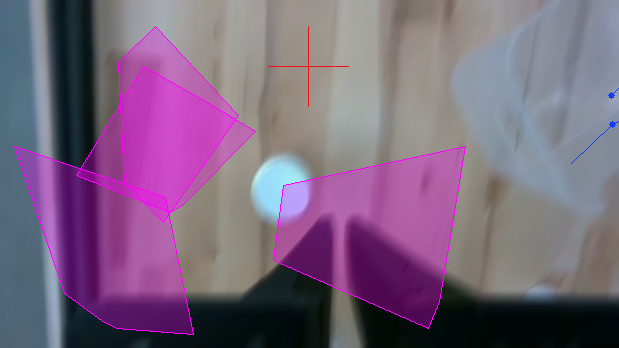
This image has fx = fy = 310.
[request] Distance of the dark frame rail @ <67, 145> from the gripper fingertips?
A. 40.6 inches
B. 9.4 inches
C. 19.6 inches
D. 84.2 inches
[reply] B.
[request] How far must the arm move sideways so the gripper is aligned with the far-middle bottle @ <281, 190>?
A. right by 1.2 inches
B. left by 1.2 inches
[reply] B.
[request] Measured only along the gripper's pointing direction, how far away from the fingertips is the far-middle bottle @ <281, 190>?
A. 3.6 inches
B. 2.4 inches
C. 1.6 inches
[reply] A.
